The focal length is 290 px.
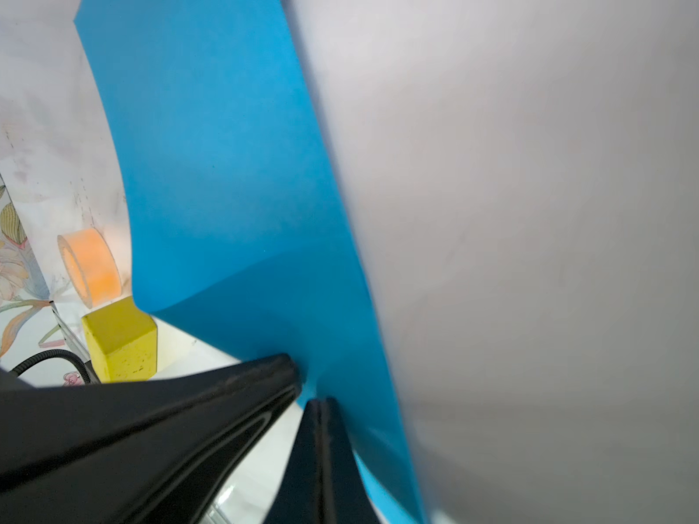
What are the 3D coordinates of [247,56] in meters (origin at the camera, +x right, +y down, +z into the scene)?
(-0.023, -0.044, 0.063)

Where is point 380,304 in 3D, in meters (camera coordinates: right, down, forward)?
(0.007, 0.009, 0.073)

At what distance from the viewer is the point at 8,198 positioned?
16.47 inches

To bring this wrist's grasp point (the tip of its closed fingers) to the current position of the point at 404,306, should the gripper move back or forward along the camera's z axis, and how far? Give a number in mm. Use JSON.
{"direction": "back", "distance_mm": 27}

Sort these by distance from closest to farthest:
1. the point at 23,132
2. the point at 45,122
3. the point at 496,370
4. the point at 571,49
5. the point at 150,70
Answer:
1. the point at 571,49
2. the point at 496,370
3. the point at 150,70
4. the point at 45,122
5. the point at 23,132

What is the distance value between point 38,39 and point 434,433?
10.01 inches

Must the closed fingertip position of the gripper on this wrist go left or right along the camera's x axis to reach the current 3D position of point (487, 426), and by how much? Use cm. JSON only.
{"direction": "right", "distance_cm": 4.0}

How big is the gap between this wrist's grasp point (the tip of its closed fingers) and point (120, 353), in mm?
138

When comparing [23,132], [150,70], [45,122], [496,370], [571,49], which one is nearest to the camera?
[571,49]

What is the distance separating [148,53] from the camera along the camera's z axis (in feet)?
0.270

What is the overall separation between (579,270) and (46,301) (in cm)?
74.1

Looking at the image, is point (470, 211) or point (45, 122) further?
point (45, 122)

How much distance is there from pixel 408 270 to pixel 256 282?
0.175 feet

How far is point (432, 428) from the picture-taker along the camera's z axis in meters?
0.077

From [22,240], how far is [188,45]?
2.082 feet

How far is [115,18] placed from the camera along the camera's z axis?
86 millimetres

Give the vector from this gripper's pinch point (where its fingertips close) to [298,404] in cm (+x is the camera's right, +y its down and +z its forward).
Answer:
(-0.8, 0.2, 1.2)

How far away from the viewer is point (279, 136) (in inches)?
2.65

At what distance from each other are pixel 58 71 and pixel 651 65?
0.227 m

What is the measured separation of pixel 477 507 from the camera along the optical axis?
3.06 inches

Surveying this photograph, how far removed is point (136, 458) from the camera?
2.43 inches

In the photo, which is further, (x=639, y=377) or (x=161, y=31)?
(x=161, y=31)

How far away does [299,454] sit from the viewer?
0.233 ft

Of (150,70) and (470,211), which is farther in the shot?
(150,70)

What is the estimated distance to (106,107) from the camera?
11.3 centimetres

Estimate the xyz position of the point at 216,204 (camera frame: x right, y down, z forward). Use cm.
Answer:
(-4.3, -1.8, 9.0)
